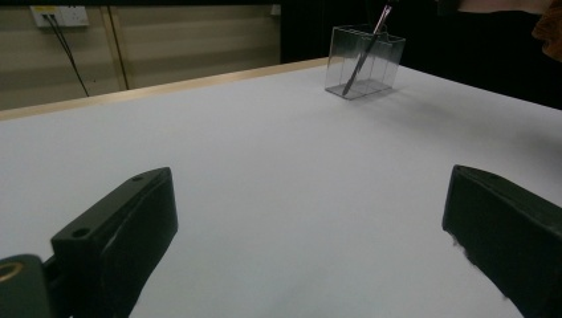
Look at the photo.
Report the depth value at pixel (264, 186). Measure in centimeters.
Maybe 26.8cm.

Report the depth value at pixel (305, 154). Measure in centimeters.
Maybe 31.9cm.

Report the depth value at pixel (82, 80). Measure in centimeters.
Maybe 127.2cm.

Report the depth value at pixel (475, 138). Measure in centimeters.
Maybe 38.0cm.

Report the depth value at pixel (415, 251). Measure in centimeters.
Maybe 21.6cm.

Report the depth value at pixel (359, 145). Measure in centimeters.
Maybe 34.4cm.

